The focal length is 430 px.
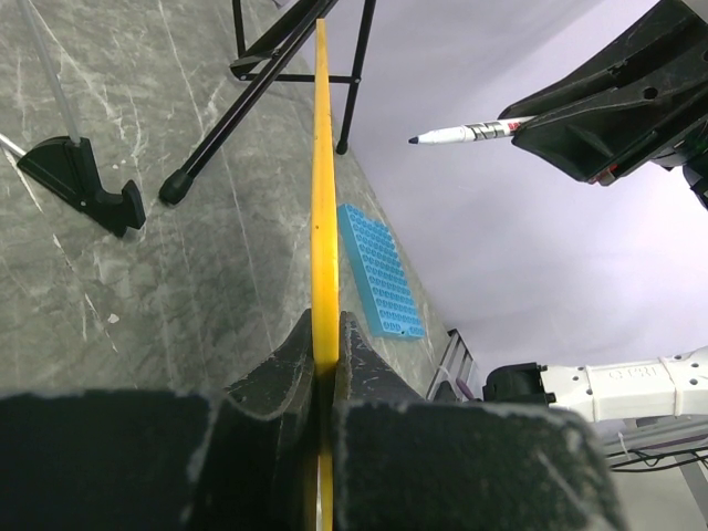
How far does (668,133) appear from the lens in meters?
0.27

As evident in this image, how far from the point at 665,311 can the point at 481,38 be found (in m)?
0.55

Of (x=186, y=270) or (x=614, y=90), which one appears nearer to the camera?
(x=614, y=90)

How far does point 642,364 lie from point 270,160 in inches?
19.17

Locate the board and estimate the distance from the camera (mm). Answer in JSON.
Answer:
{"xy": [378, 271], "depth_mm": 604}

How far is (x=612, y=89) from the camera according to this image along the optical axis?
251 mm

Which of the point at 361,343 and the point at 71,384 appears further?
the point at 71,384

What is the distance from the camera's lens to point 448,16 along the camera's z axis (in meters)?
0.72

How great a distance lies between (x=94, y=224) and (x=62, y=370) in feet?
0.33

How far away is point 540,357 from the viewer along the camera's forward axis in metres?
0.80

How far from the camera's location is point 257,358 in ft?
1.17

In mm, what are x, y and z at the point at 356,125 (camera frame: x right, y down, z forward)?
(8, -270, 818)

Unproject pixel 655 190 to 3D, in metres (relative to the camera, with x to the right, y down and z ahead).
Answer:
(0.480, -0.123, 0.679)

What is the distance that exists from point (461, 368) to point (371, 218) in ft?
1.03

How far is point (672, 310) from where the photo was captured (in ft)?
2.33

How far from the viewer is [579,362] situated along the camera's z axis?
2.561ft

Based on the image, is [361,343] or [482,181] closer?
[361,343]

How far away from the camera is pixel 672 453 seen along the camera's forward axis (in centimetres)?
68.8
